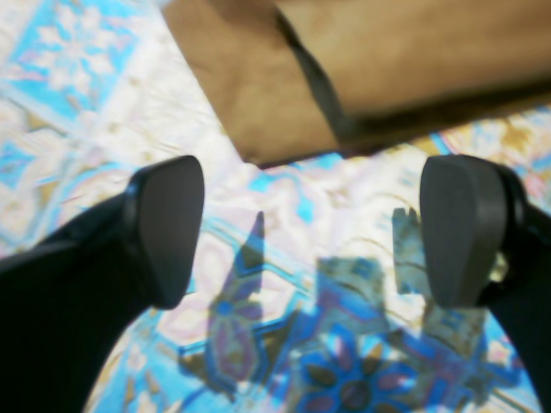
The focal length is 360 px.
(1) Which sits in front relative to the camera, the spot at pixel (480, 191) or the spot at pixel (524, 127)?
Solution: the spot at pixel (480, 191)
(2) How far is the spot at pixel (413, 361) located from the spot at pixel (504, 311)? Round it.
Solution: 0.13 m
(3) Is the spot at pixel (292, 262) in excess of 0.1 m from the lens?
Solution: yes
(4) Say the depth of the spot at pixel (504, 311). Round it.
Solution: 0.07 m
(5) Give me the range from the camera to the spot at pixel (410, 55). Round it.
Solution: 0.17 m
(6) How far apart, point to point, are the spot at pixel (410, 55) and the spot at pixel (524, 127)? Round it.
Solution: 0.08 m
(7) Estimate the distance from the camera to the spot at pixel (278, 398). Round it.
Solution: 0.21 m
